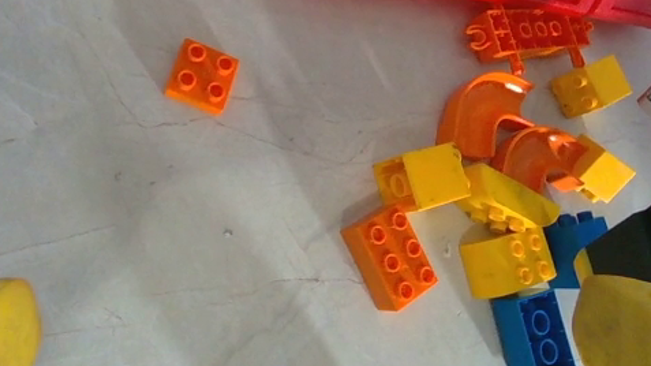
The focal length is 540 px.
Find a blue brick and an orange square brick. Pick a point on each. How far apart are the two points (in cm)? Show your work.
Blue brick: pixel (531, 328), depth ≈ 30.3 cm
Orange square brick: pixel (204, 71), depth ≈ 27.9 cm
Offset in the image plane ≈ 23.2 cm
Depth offset = 30.3 − 27.9 = 2.4 cm
Total distance = √(offset in the image plane² + depth offset²) = √(23.2² + 2.4²) = 23.3 cm
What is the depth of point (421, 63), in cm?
35.5
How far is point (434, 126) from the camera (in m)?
0.344
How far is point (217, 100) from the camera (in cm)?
27.5
